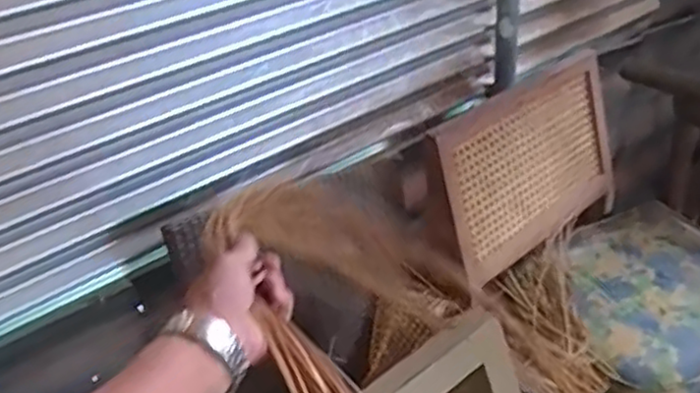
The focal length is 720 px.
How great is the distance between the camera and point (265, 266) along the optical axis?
620mm

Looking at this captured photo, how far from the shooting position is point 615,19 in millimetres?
1752

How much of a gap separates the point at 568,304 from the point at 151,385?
3.152 ft

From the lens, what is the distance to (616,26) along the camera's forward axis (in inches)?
69.25

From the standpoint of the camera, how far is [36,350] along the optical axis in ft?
3.657

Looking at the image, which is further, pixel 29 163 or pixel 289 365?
pixel 29 163

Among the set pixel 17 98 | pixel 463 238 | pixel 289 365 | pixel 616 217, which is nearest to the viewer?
pixel 289 365

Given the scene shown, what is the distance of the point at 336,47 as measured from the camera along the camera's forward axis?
4.110 feet

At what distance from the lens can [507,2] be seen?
1.475 metres

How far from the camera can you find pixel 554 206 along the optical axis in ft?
4.608

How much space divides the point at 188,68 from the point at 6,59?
0.837 feet

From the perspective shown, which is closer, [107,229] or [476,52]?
[107,229]

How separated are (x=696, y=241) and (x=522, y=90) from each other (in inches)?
17.42

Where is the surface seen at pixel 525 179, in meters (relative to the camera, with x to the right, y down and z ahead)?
(0.326, -0.032, 1.344)

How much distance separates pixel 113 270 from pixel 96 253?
3.9 centimetres

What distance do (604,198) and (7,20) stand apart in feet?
3.824

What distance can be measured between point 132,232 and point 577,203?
84.6 cm

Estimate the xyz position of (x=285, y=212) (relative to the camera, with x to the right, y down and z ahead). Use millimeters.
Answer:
(-77, 19, 867)

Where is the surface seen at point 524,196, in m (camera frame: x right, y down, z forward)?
(0.325, -0.001, 1.349)

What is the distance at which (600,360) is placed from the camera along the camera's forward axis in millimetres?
1149

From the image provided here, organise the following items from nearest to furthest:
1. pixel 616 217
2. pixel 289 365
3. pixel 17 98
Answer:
pixel 289 365 → pixel 17 98 → pixel 616 217

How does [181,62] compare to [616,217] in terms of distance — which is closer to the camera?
[181,62]

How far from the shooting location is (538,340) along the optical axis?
1031 millimetres
